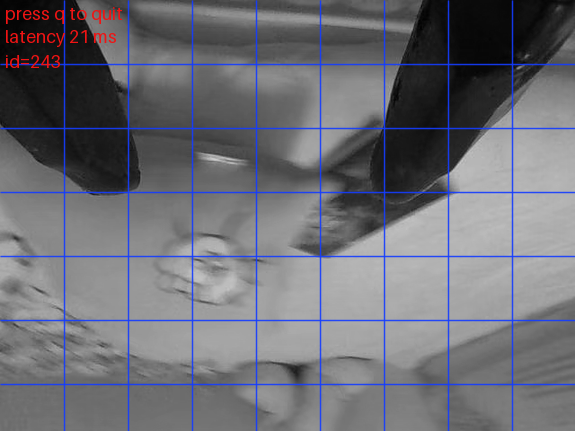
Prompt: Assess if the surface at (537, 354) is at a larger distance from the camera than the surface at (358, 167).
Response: Yes.

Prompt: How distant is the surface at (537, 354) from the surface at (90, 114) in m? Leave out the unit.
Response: 1.132

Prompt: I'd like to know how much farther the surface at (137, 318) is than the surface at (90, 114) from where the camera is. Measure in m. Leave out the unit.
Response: 0.270

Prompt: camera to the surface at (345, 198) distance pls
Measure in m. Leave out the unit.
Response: 0.398

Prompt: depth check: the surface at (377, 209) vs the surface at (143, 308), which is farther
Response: surface at (377, 209)

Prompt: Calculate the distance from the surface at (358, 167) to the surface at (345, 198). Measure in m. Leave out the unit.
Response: 0.048

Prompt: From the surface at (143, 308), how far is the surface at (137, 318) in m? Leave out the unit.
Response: 0.025

